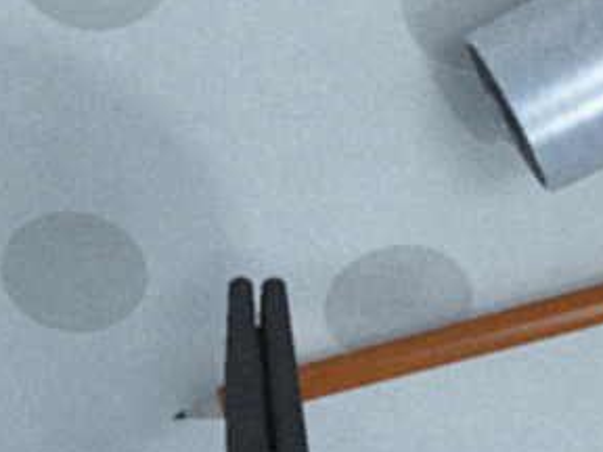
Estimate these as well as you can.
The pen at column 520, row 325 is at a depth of seven inches.
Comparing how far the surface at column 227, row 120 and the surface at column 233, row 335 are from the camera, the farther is the surface at column 227, row 120.
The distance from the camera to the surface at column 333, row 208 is six inches.
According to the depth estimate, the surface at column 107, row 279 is six inches from the camera.
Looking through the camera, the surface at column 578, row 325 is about seven inches away.
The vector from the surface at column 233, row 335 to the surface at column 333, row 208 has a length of two inches.
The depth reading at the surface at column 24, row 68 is five inches.
